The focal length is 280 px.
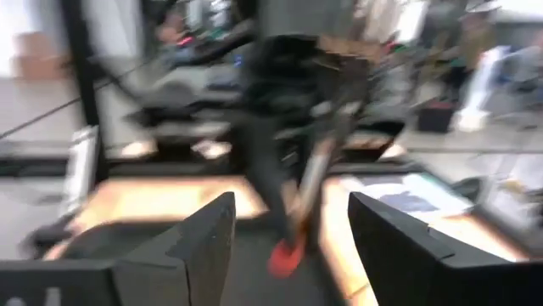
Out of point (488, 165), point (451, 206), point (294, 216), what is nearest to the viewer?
point (294, 216)

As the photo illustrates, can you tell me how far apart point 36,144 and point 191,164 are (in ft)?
9.123

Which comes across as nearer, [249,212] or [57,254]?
[57,254]

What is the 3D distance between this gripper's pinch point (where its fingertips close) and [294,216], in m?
0.061

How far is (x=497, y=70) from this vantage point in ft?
12.855

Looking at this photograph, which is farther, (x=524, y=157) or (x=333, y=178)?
(x=524, y=157)

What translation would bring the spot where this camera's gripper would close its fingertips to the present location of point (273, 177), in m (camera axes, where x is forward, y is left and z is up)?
(0.063, 0.007, 0.004)

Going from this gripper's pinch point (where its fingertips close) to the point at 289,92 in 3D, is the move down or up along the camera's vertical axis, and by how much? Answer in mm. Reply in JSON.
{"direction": "up", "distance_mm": 62}

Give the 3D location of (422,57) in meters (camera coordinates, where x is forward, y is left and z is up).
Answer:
(4.259, -2.410, 1.524)

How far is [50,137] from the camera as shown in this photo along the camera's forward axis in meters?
2.712

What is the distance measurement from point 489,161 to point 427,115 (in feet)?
2.994

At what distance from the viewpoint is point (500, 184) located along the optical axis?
254.0 centimetres

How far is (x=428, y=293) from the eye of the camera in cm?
6.2

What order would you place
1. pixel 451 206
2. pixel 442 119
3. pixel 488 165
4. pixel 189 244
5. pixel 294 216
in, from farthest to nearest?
1. pixel 442 119
2. pixel 488 165
3. pixel 451 206
4. pixel 294 216
5. pixel 189 244

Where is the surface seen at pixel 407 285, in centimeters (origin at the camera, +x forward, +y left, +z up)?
(6.9, -3.6, -3.3)

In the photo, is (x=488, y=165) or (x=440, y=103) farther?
(x=440, y=103)

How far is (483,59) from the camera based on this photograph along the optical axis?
3.909m

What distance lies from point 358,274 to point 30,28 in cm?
598.9

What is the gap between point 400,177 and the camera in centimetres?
65.0

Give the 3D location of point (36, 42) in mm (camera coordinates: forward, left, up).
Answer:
(4399, 3761, 1812)

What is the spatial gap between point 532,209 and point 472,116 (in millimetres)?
2088

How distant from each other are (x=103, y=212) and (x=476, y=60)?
5.047 m

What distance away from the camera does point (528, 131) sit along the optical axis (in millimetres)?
4084

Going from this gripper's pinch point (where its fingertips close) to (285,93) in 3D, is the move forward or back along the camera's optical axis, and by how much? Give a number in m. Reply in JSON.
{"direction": "forward", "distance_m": 0.084}

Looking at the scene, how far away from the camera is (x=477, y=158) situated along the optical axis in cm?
304.3

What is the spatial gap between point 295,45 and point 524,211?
2.901 m

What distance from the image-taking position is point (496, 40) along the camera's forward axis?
427.2 centimetres
